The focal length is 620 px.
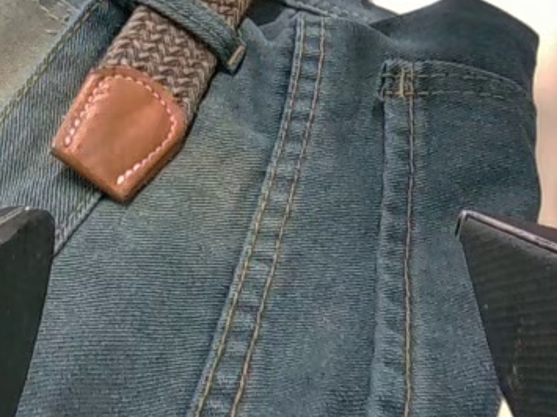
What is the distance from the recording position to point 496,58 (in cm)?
22.7

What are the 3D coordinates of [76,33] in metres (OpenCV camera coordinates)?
(-0.069, -0.060, 0.205)

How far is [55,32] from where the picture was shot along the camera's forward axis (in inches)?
8.32

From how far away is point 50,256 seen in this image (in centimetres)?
9.8

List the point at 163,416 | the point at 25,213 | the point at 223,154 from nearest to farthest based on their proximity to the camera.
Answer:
the point at 25,213
the point at 163,416
the point at 223,154

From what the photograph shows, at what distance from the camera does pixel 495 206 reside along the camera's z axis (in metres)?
0.204

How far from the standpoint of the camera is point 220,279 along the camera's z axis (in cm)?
18.2

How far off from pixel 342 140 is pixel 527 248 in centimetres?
12.7

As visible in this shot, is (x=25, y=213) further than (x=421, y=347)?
No

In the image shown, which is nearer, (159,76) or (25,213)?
(25,213)

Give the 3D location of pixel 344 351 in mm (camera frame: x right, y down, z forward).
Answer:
(18, 39, 171)

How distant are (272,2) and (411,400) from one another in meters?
0.163

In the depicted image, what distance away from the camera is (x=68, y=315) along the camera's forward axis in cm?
16.1

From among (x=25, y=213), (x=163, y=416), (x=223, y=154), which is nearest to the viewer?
(x=25, y=213)

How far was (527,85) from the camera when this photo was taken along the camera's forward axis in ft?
0.754

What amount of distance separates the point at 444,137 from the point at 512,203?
1.19 inches

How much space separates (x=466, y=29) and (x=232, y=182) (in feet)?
0.350

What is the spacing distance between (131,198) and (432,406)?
0.338 ft

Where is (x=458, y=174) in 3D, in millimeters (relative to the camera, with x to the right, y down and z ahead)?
(58, -11, 206)

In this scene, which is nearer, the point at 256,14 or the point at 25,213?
the point at 25,213

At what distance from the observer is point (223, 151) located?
0.204m

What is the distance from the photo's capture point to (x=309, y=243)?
0.192 metres

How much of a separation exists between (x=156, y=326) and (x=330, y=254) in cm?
5.7
